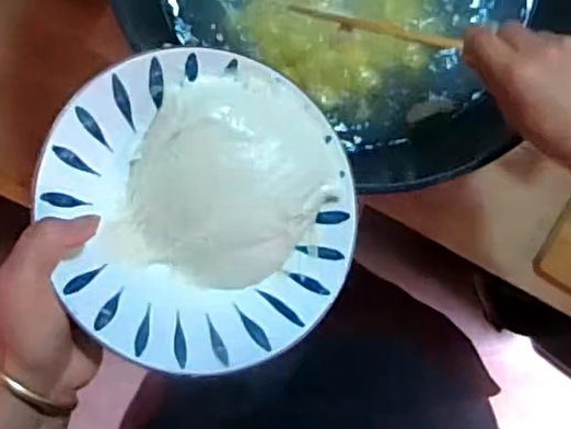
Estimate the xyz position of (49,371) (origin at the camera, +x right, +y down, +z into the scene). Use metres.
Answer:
(-0.123, 0.082, 0.350)

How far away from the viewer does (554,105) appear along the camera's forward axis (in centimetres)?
38.5

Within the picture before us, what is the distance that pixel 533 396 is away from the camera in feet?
5.731

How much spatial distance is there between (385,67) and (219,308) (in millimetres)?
256

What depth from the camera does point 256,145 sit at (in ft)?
1.317

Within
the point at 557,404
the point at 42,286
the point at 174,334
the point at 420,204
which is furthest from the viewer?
the point at 557,404

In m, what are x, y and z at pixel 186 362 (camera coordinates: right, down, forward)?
(-0.057, 0.085, 0.381)

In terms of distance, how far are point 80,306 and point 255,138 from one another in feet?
0.459

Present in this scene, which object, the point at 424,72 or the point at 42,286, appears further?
the point at 424,72

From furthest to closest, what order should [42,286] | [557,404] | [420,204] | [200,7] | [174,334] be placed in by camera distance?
[557,404] → [420,204] → [200,7] → [174,334] → [42,286]

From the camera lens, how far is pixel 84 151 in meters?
0.386

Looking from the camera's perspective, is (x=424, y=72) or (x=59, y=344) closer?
(x=59, y=344)

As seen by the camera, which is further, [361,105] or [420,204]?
[420,204]

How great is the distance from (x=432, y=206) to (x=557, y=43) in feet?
1.018

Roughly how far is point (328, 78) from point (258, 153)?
0.538 ft

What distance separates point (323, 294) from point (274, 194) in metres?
0.072

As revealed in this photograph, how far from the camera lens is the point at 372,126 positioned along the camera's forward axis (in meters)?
0.547

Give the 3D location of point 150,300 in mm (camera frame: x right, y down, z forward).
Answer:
(-83, 53, 407)

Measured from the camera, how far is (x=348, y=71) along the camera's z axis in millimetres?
538

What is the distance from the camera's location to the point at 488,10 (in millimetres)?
540

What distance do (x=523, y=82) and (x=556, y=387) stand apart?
153.3 centimetres

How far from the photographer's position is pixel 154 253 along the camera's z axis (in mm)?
426

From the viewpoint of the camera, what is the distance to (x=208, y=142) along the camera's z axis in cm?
39.7
